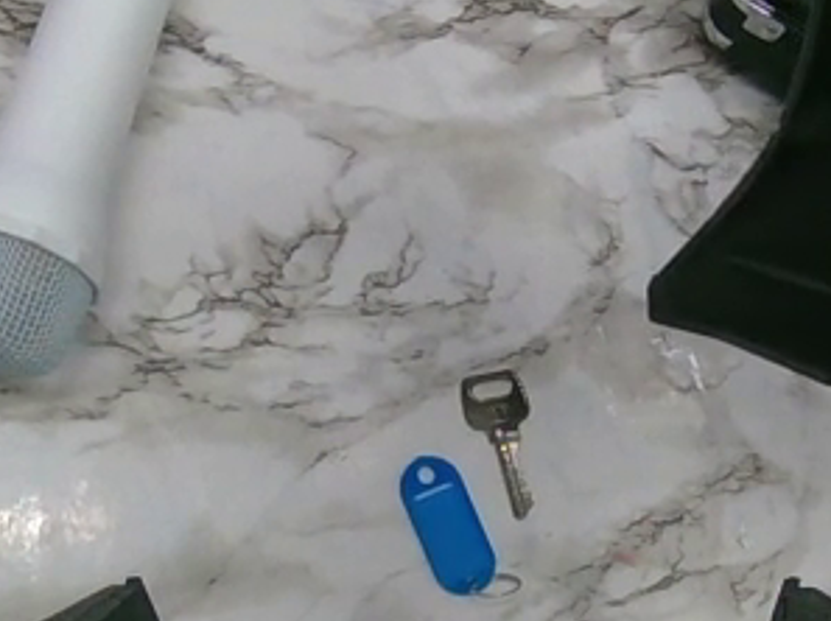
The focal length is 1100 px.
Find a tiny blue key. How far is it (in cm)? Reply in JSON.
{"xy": [449, 527], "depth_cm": 37.2}
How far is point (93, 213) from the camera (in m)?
0.32
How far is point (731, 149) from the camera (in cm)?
44.3
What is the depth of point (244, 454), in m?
0.36
